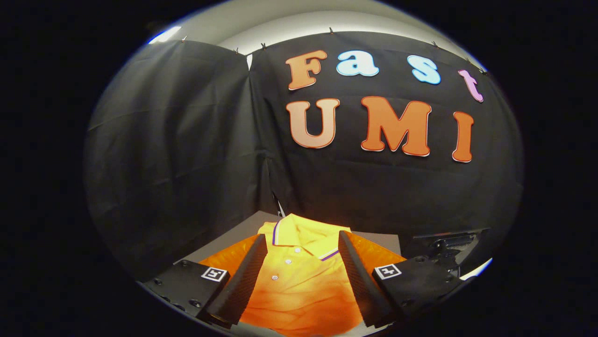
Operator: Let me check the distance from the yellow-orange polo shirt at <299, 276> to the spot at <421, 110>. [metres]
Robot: Straight-line distance, the yellow-orange polo shirt at <299, 276> to the spot at <421, 110>: 0.864 m.
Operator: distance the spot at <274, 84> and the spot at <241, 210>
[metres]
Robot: The spot at <274, 84> and the spot at <241, 210> are 0.947 m apart.
